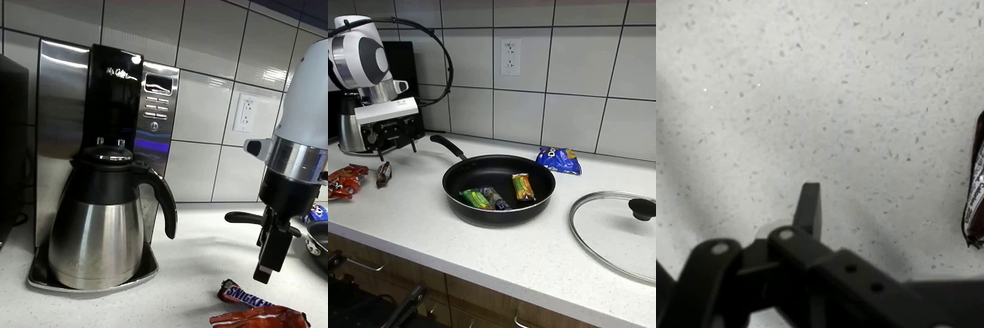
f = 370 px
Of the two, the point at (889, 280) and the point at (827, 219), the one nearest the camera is the point at (889, 280).
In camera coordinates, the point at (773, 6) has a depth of 7.6 in.
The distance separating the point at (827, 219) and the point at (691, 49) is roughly 5.1 in.
